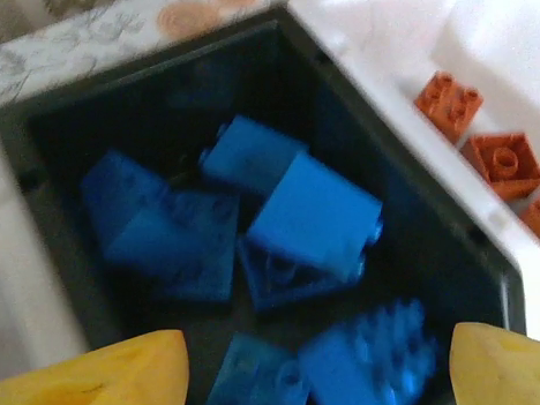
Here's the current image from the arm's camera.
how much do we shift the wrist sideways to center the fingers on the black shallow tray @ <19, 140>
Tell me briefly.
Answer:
9.7 centimeters left, roughly.
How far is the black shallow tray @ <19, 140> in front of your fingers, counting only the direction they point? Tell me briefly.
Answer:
Approximately 6.7 centimeters.
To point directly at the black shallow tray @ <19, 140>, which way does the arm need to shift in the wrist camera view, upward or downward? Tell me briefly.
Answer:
Up, in its own frame.
